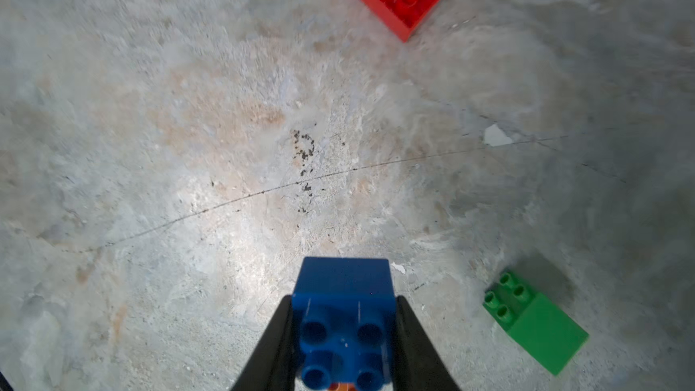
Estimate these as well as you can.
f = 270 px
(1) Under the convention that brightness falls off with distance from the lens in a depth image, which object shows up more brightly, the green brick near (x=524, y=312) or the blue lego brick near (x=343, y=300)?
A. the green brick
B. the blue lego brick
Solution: B
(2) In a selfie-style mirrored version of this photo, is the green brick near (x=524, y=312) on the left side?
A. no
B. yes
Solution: B
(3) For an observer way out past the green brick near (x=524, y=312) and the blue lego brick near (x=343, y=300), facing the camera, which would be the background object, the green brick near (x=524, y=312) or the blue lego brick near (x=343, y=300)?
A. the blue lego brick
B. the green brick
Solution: A
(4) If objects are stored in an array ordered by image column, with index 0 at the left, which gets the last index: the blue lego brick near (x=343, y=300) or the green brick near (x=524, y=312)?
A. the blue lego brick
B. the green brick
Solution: B
